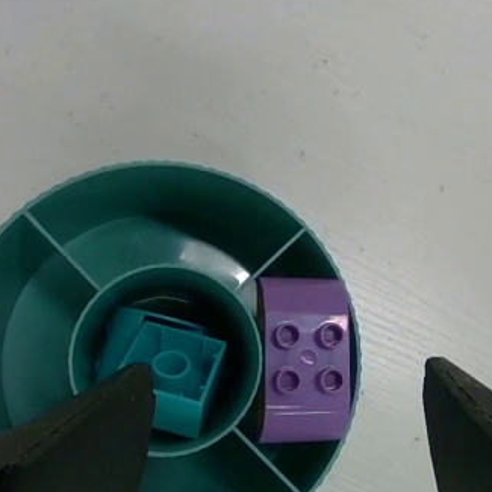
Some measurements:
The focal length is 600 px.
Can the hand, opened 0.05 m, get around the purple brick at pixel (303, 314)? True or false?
True
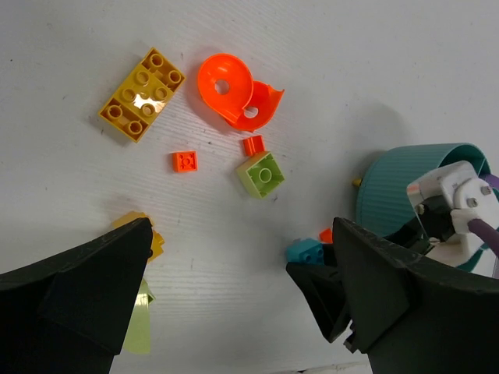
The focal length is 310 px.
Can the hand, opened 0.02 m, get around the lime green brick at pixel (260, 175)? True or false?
False
